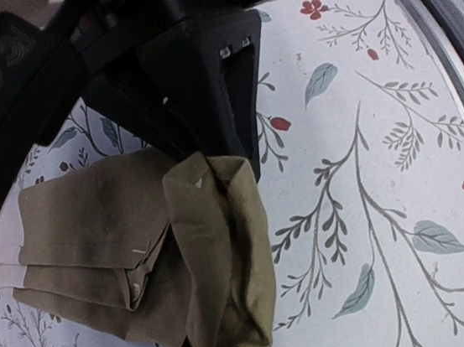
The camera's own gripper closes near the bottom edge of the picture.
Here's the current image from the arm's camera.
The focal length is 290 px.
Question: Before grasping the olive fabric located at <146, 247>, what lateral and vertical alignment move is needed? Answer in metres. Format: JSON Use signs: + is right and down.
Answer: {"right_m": -0.031, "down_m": -0.007}

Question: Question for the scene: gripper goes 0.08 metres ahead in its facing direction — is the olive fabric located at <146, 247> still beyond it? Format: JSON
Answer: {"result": false}

